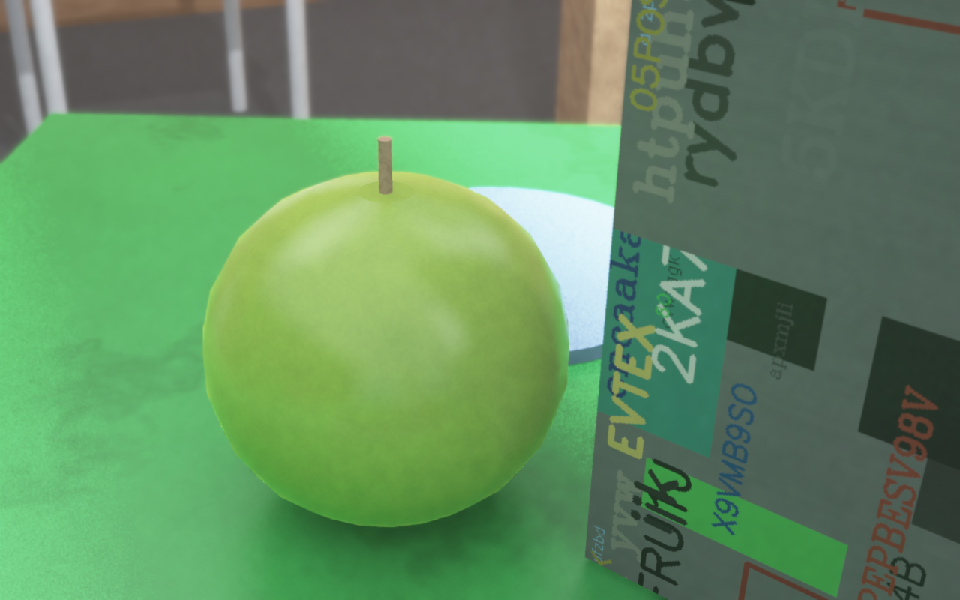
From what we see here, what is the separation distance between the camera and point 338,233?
20.3 cm

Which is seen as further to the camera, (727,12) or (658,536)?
(658,536)

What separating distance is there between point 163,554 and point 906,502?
0.438ft

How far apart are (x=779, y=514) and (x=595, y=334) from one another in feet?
0.35

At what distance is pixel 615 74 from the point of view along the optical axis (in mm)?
1455

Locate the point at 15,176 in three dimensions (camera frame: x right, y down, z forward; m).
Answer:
(-0.151, -0.040, 0.383)

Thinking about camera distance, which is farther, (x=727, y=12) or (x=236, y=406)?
(x=236, y=406)

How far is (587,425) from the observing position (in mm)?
264

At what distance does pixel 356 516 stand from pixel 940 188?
11.4 cm

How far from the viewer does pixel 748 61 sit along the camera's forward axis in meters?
0.17

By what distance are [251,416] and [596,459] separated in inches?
2.43

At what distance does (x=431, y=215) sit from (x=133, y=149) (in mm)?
230

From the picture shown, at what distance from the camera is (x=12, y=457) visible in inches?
9.80

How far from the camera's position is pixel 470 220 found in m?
0.21

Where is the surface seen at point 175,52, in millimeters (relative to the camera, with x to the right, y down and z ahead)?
(-677, -549, 2614)

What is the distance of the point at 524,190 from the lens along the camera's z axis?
0.37 m

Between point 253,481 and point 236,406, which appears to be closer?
point 236,406

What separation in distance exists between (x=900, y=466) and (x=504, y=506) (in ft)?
0.29

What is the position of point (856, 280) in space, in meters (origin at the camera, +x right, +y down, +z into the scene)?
(0.054, -0.003, 0.168)

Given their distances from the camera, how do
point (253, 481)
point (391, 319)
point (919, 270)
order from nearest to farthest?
point (919, 270)
point (391, 319)
point (253, 481)

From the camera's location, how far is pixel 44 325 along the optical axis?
0.978ft

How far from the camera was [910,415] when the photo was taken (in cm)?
17.0

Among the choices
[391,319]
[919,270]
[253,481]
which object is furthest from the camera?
[253,481]
